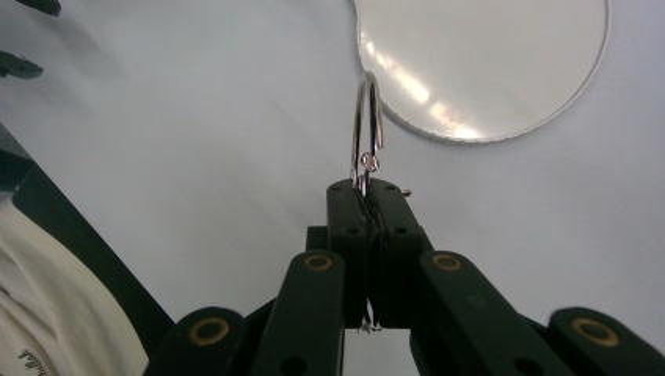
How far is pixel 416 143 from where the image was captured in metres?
0.259

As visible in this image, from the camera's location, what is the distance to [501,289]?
0.250 meters

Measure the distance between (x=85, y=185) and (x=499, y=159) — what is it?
349 mm

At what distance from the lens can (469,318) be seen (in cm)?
5.7

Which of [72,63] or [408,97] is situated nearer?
[408,97]

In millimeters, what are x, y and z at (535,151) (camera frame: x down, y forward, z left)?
(-26, 245, -147)

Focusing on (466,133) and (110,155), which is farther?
(110,155)

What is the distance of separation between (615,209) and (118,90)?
40.5cm

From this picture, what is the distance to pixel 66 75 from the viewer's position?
30.7 centimetres

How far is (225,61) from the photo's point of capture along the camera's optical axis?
0.283m

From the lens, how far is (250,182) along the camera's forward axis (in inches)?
11.00

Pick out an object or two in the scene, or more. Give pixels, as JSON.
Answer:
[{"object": "ring", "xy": [366, 130]}]

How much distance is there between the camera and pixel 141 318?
0.373 metres

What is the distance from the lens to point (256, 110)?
10.97 inches

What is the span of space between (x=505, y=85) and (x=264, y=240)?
21.5cm

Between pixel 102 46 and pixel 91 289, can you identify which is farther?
pixel 91 289

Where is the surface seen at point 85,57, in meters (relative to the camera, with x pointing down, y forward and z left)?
(-0.117, 0.304, 0.221)

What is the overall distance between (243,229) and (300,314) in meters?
0.232
